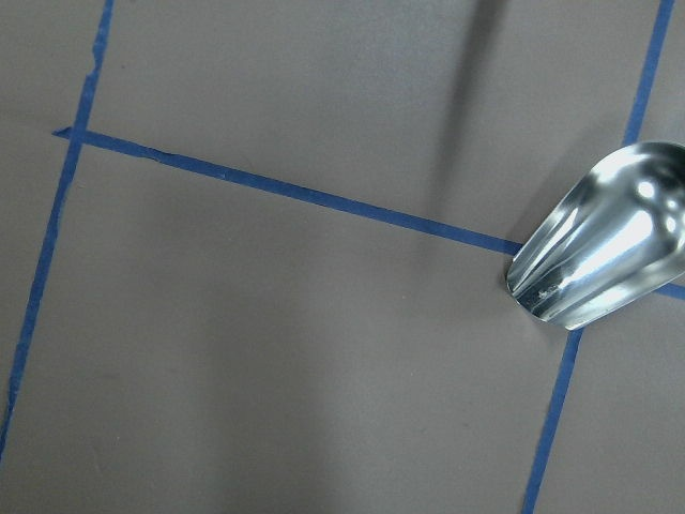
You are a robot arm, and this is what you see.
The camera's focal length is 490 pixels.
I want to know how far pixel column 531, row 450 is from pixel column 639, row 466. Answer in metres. 0.084
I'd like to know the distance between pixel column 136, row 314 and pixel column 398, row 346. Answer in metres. 0.201
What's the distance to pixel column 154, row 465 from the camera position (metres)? 0.379
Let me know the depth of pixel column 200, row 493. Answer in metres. 0.379
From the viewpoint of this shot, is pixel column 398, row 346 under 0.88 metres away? Yes
